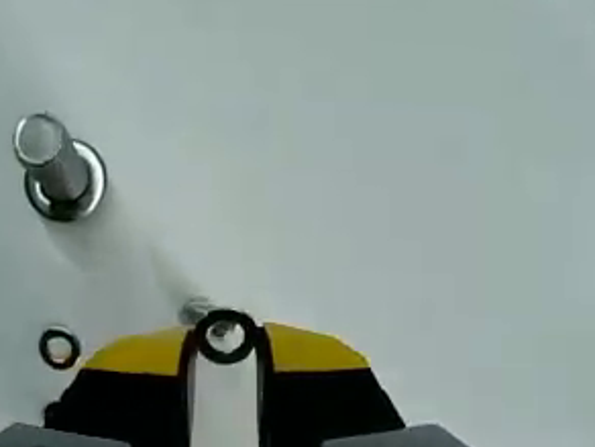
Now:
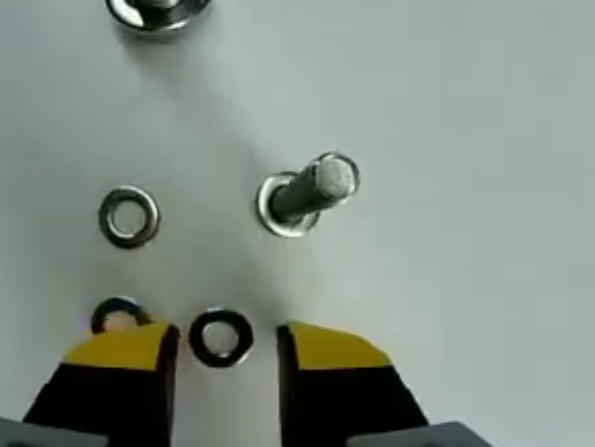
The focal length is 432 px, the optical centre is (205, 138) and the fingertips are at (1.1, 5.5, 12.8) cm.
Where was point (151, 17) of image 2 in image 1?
[59, 205]
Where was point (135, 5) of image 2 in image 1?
[46, 196]
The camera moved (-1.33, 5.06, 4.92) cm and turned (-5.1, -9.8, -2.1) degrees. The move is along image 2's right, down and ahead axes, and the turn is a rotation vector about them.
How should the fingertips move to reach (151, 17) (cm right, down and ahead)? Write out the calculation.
In image 1: (59, 205)
Lens distortion: small
Corrected for the turn = (59, 205) rotated by (5.1, 9.8, 2.1) degrees = (137, 160)
Disparity in y = 160 - 17 = 143 px
Pixels from centre = 160 - 138 = 22 px
Depth = (focal length * move down - pixels from centre * move ahead) / disparity = (432 * 5.06 - 22 * 4.92) / 143 = (2185.92 - 108.24) / 143 = 2077.68 / 143 = 14.5 cm
Right of the camera ~ -1.9 cm
Down from the camera ~ -4.2 cm
Offset = (right, down, depth) - fingertips = (-1.9, -4.2, 14.5) - (1.1, 5.5, 12.8) = (-3.0, -9.7, 1.7) cm
Between the fingers? no
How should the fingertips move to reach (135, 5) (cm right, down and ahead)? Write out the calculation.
In image 1: (46, 196)
Lens distortion: small
Corrected for the turn = (46, 196) rotated by (5.1, 9.8, 2.1) degrees = (125, 151)
Disparity in y = 151 - 5 = 146 px
Pixels from centre = 151 - 138 = 13 px
Depth = (focal length * move down - pixels from centre * move ahead) / disparity = (432 * 5.06 - 13 * 4.92) / 146 = (2185.92 - 63.96) / 146 = 2121.96 / 146 = 14.5 cm
Right of the camera ~ -2.5 cm
Down from the camera ~ -4.7 cm
Offset = (right, down, depth) - fingertips = (-2.5, -4.7, 14.5) - (1.1, 5.5, 12.8) = (-3.6, -10.2, 1.7) cm
Between the fingers? no
